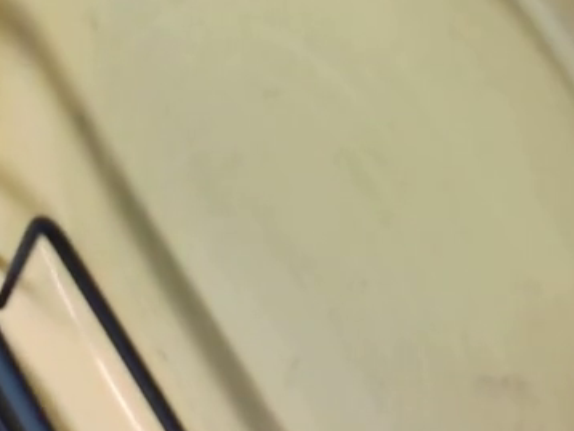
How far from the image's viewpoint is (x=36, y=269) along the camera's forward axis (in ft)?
0.779

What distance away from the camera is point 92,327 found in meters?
0.235

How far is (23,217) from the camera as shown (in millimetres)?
234

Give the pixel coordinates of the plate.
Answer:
(282, 161)

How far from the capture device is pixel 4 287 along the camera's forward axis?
24.0 centimetres

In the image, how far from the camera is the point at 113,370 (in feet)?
0.772

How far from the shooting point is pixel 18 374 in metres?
0.247

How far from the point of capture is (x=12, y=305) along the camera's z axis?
0.796 ft

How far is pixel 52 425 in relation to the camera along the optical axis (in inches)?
9.69
